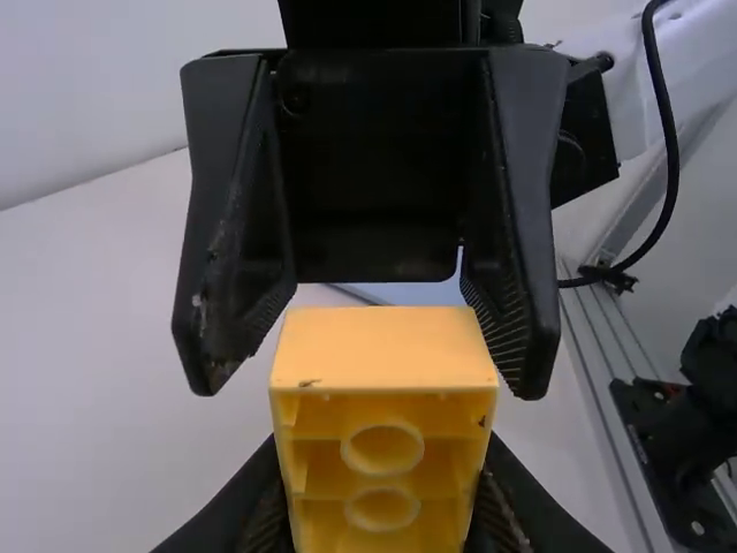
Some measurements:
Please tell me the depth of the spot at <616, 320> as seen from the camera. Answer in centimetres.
72.8
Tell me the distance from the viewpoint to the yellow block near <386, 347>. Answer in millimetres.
72
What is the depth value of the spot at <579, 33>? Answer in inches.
9.6
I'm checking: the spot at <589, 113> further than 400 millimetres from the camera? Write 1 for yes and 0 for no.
0
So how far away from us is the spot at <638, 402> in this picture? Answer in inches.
20.1
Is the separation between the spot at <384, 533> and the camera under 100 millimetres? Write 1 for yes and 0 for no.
1
